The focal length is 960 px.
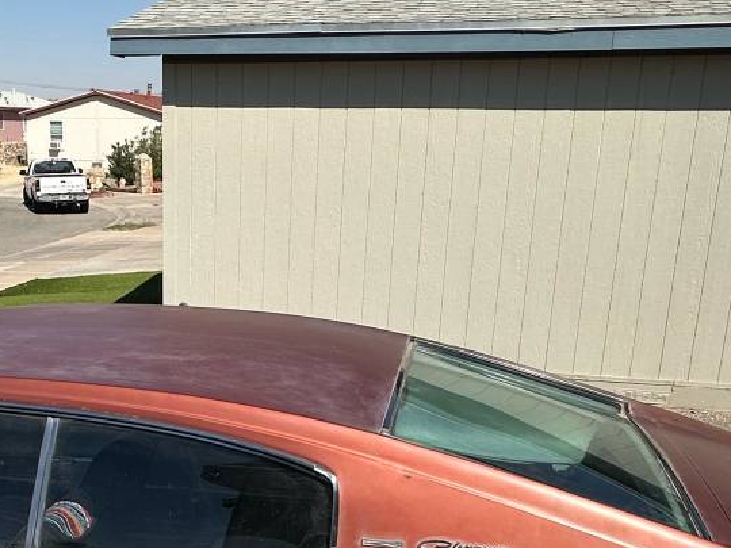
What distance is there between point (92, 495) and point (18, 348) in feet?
2.16

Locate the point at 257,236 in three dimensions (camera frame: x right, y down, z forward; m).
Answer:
(-1.00, -0.35, 8.93)

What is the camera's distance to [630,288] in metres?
8.72

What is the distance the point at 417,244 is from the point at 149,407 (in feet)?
21.1

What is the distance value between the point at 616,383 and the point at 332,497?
267 inches

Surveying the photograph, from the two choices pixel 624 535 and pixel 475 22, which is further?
pixel 475 22

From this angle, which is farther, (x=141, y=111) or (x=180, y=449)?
(x=141, y=111)

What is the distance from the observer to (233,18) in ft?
28.9

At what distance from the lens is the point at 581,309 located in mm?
8780

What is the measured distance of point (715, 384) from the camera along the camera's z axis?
8.72 metres

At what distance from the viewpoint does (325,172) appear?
881 cm

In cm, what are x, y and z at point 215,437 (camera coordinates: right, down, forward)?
(-39, 42, 245)

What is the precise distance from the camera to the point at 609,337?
8790mm

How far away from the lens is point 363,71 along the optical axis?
8.67m

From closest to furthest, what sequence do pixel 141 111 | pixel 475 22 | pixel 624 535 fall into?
pixel 624 535, pixel 475 22, pixel 141 111

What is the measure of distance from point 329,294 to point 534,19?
2.78m

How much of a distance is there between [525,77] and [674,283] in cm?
213

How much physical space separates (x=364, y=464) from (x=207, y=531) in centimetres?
46

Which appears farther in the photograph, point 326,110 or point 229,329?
point 326,110

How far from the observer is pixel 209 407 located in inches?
98.1

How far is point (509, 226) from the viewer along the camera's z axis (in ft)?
28.7

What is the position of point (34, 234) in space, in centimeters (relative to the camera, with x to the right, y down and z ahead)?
(-874, -110, 2469)

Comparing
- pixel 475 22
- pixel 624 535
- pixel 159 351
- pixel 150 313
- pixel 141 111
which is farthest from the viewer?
pixel 141 111
